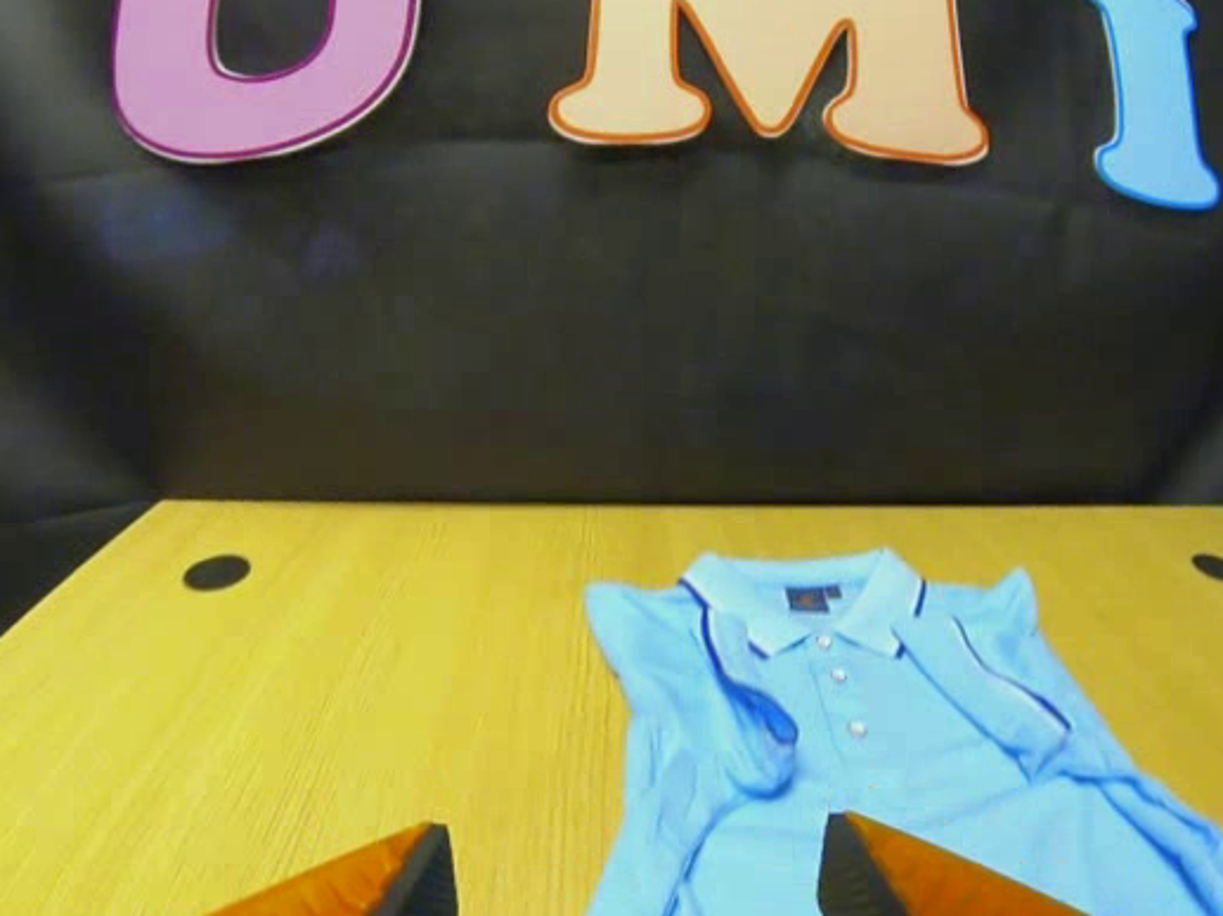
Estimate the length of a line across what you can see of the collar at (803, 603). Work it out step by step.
Real size ≈ 14.1 cm
Opposite edges: (703, 603), (921, 603)
Size in the image = 921 − 703 = 218 px
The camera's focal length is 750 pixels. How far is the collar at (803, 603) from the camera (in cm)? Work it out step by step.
Distance = focal length × real size ÷ size in the image = 750 × 14.1 ÷ 218 = 48.5 cm
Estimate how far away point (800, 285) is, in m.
0.54
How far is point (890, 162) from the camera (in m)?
0.49
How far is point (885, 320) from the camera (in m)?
0.56
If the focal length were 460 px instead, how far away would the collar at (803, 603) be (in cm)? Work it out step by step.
Distance = focal length × real size ÷ size in the image = 460 × 14.1 ÷ 218 = 29.8 cm
